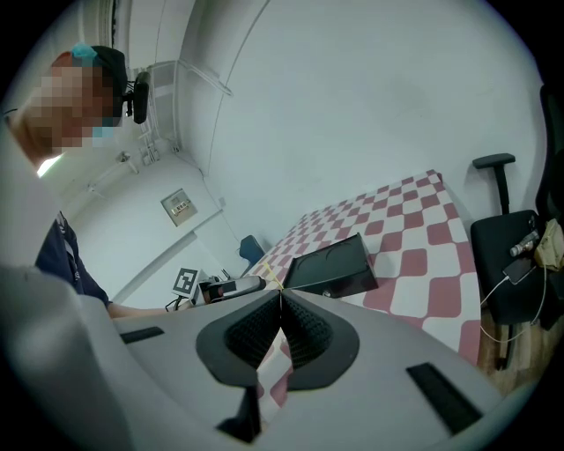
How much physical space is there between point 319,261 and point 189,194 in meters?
2.57

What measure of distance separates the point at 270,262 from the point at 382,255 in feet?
2.01

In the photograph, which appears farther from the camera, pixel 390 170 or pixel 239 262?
pixel 239 262

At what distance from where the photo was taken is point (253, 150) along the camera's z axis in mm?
1101

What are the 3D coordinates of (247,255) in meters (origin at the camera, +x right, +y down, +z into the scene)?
(-0.539, 0.479, 2.006)

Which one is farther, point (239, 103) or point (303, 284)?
point (239, 103)

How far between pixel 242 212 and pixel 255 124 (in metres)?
1.34

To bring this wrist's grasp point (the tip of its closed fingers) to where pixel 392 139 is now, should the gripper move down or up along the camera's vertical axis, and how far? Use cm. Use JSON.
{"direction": "up", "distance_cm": 46.4}

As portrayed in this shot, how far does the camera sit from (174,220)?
1.92 m

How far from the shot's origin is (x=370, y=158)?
59.7 cm

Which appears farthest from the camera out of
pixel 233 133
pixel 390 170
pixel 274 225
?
pixel 274 225

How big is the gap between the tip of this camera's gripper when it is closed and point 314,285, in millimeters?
242

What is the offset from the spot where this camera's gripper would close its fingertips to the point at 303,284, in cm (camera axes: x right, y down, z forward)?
(6.5, 10.6, 22.6)

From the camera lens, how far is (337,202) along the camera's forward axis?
902mm

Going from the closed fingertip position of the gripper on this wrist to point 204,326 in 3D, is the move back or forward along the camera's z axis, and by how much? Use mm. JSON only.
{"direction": "back", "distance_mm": 55}

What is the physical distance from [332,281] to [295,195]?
928 millimetres

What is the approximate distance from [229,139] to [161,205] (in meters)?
1.74

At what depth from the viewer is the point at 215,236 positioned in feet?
7.43

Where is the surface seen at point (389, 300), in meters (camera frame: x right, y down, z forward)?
(0.220, 0.158, 0.207)

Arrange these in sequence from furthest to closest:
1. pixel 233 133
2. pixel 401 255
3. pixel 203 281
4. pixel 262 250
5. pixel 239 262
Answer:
1. pixel 239 262
2. pixel 262 250
3. pixel 233 133
4. pixel 401 255
5. pixel 203 281

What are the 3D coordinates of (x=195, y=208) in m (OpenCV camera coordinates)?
(-1.551, -0.287, 2.133)

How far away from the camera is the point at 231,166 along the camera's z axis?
1.47 metres

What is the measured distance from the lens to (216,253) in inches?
87.83

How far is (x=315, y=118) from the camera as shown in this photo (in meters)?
0.65

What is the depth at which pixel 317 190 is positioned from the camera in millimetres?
958

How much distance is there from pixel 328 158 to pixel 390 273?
732 millimetres

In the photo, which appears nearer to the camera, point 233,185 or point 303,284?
point 303,284
